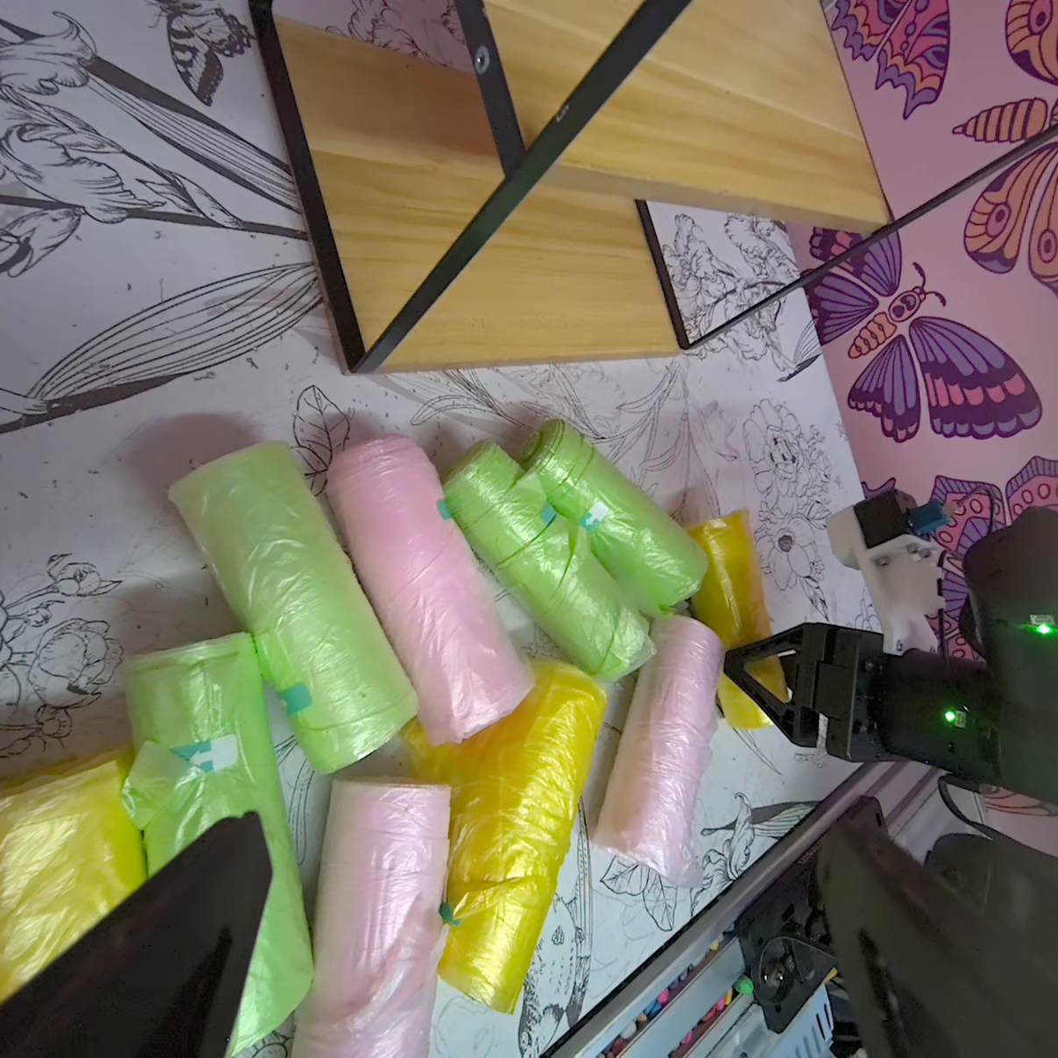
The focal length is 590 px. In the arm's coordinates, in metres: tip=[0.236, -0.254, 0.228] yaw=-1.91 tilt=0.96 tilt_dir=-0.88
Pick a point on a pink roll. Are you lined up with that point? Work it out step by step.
Pink roll: pixel (414, 563)
Spot straight below the gripper: (285, 780)
Error right in the picture ≈ 0.045 m
Error up in the picture ≈ 0.086 m
Picture right, in the arm's axes = (cos(yaw), sin(yaw)) = (cos(-1.91), sin(-1.91)) = (-0.333, -0.943)
Picture up, in the arm's axes = (-sin(yaw), cos(yaw)) = (0.943, -0.333)
Move = error right × picture right + error up × picture up = 0.045 × (-0.333, -0.943) + 0.086 × (0.943, -0.333) = (0.066, -0.071) m
Target = tip + move = (0.236, -0.254) + (0.066, -0.071) = (0.302, -0.325) m
Length of the move = √(0.066² + (-0.071)²) = 0.097 m
Lined up (within 0.02 m)? 0.097 ≥ 0.02, so no
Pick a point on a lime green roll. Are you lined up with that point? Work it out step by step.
Lime green roll: pixel (650, 556)
Spot straight below the gripper: (285, 780)
Error right in the picture ≈ 0.196 m
Error up in the picture ≈ 0.109 m
Picture right, in the arm's axes = (cos(yaw), sin(yaw)) = (cos(-1.91), sin(-1.91)) = (-0.333, -0.943)
Picture up, in the arm's axes = (-sin(yaw), cos(yaw)) = (0.943, -0.333)
Move = error right × picture right + error up × picture up = 0.196 × (-0.333, -0.943) + 0.109 × (0.943, -0.333) = (0.038, -0.221) m
Target = tip + move = (0.236, -0.254) + (0.038, -0.221) = (0.274, -0.475) m
Length of the move = √(0.038² + (-0.221)²) = 0.224 m
Lined up (within 0.02 m)? 0.224 ≥ 0.02, so no
